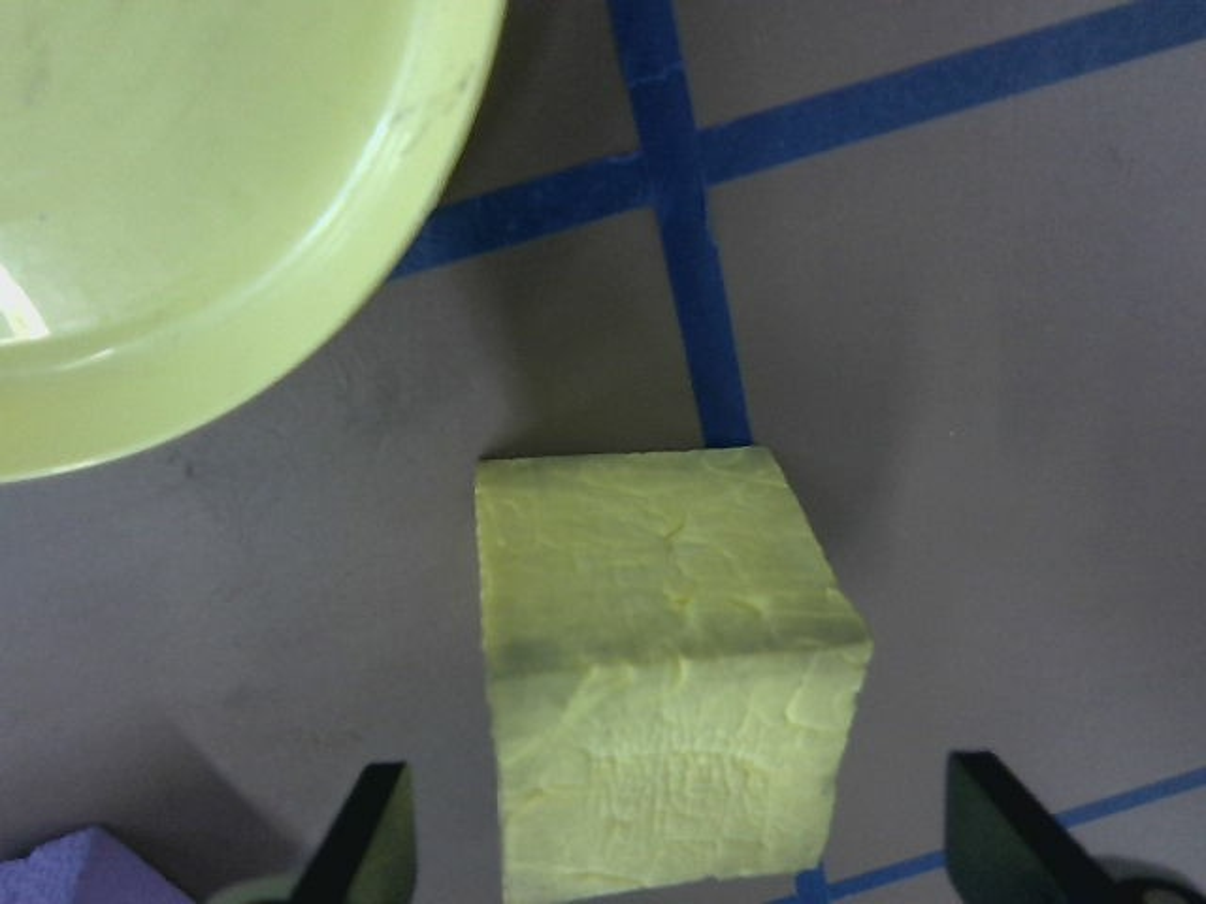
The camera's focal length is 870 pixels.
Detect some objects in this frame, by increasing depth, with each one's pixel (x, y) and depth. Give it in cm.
- yellow foam block: [677, 660]; 13.2 cm
- yellow plate: [196, 196]; 13.8 cm

